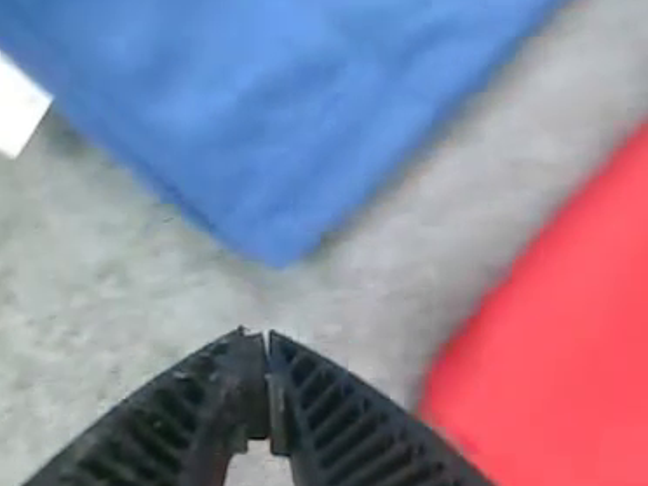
camera to the point at [528, 169] distance pls
A) 12 cm B) 20 cm C) 8 cm
B) 20 cm
how much further back is the point at [213, 283] compared to the point at [60, 16]
A) 3 cm B) 4 cm C) 6 cm
A) 3 cm
Can you tell how far the point at [636, 434] is from the camera?
A) 21 cm B) 34 cm
A) 21 cm
